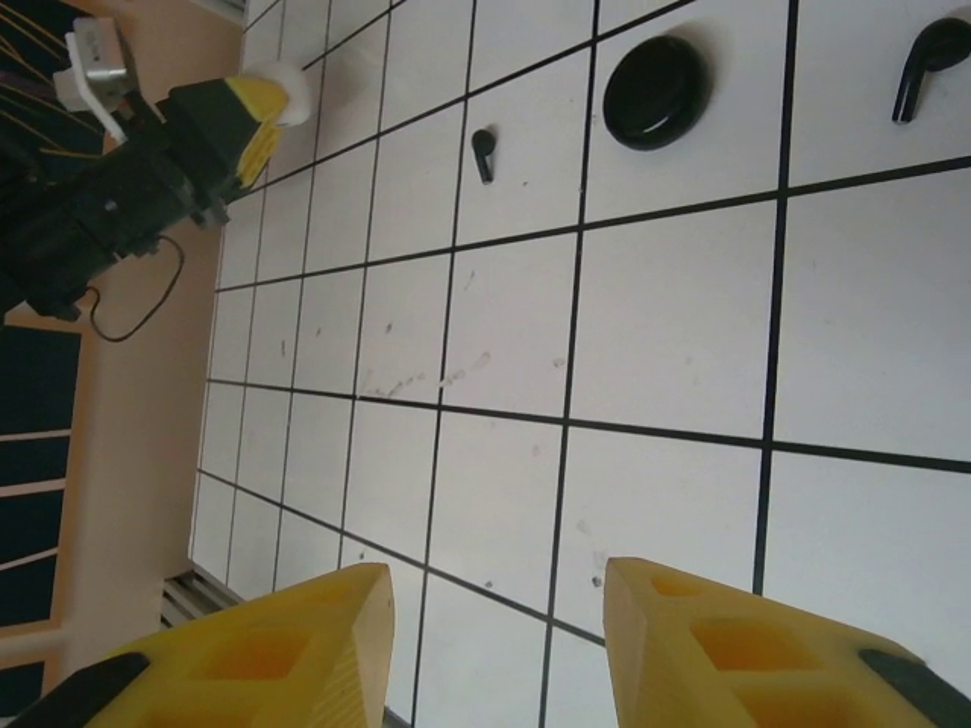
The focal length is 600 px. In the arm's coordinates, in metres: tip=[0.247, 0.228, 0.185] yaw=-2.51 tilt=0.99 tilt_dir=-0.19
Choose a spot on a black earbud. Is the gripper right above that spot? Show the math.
Black earbud: at (942, 44)
Spot straight below the gripper: (848, 528)
Gap right in the image ≈ 0.050 m
Gap up in the image ≈ 0.157 m
Image right, in the arm's axes = (cos(yaw), sin(yaw)) = (cos(-2.51), sin(-2.51)) = (-0.807, -0.590)
Image up, in the arm's axes = (-sin(yaw), cos(yaw)) = (0.590, -0.807)
Move = gap right · image right + gap up · image up = 0.050 · (-0.807, -0.590) + 0.157 · (0.590, -0.807) = (0.052, -0.156) m
Target = tip + move = (0.247, 0.228) + (0.052, -0.156) = (0.299, 0.072) m
Length of the move = √(0.052² + (-0.156)²) = 0.164 m
Lined up (within 0.02 m)? 0.164 ≥ 0.02, so no
